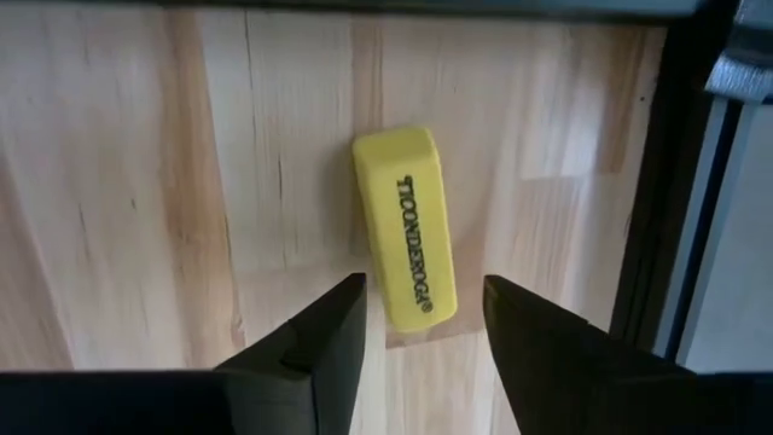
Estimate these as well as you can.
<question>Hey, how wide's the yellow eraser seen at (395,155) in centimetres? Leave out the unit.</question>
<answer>2.2</answer>
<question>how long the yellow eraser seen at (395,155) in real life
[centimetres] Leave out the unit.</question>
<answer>5.9</answer>
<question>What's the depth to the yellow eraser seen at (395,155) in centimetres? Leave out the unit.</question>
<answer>10.3</answer>
